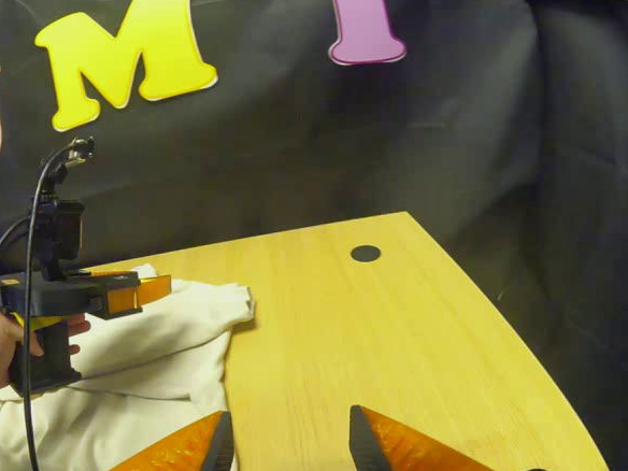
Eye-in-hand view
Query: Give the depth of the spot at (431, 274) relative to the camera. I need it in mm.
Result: 535 millimeters
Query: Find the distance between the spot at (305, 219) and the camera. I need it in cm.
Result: 75.1 centimeters
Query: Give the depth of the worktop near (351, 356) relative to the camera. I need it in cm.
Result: 39.3 centimeters
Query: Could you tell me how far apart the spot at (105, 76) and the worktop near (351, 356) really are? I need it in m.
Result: 0.696 meters
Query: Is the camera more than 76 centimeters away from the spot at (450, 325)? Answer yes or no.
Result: no
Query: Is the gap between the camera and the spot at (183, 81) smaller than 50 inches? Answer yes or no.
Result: yes
